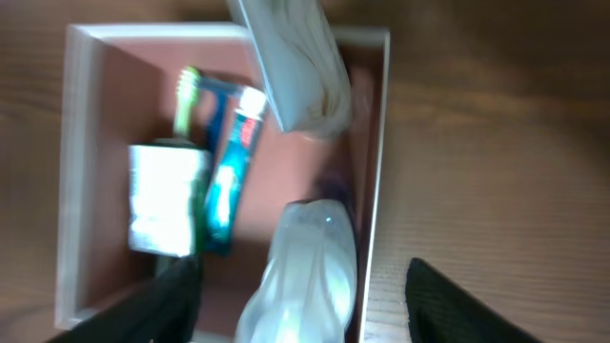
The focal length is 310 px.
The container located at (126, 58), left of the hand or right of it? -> To reach the container located at (126, 58), the hand has to go left.
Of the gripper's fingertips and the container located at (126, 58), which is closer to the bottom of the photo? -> The gripper's fingertips are nearer the bottom of the photo than the container located at (126, 58).
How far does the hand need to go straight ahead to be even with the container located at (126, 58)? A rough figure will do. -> In the gripper's forward direction, the gap from the tips to the container located at (126, 58) measures 0.16m.
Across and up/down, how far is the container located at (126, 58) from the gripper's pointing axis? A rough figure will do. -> Aligning the claw with the container located at (126, 58) in gripper coordinates takes 0.13m left and 0.05m up.
